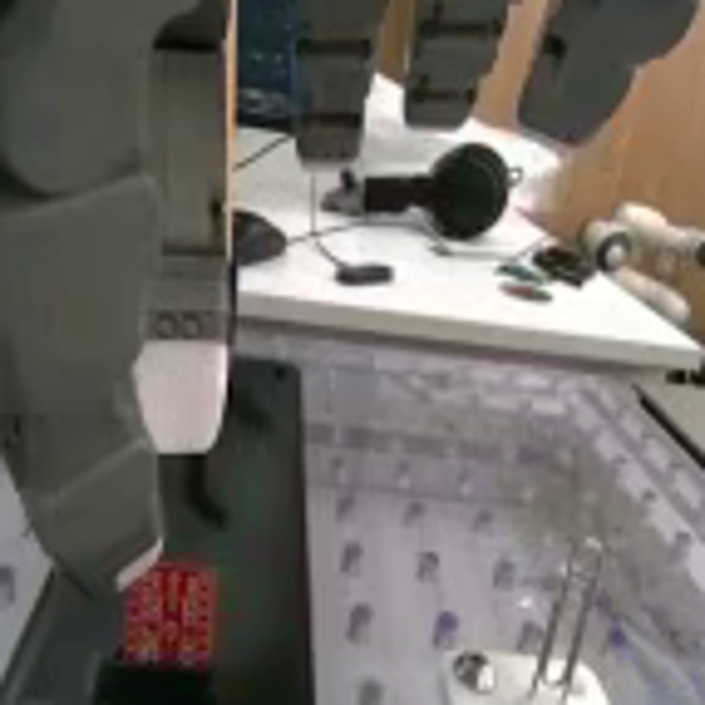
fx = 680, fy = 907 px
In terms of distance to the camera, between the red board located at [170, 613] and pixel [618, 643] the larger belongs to pixel [618, 643].
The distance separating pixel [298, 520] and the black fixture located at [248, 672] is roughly five centimetres.
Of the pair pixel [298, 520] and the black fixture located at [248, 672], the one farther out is pixel [298, 520].
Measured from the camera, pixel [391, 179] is one hundred centimetres away.
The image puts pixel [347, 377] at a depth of thirty-two centimetres.
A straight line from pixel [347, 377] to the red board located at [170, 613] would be nineteen centimetres long.
